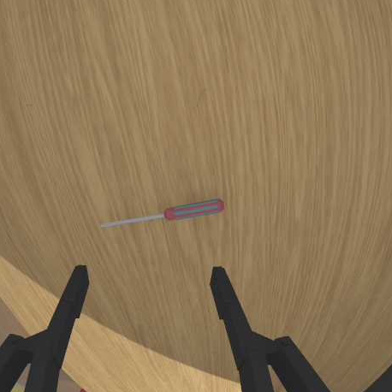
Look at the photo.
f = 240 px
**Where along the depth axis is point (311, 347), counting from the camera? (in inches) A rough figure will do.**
About 12 inches

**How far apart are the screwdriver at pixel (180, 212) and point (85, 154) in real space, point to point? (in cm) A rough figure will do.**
About 10 centimeters

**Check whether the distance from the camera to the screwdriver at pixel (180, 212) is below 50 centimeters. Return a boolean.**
True

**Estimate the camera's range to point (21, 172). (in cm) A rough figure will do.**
About 21 centimeters

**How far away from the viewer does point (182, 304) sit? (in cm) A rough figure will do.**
About 27 centimeters

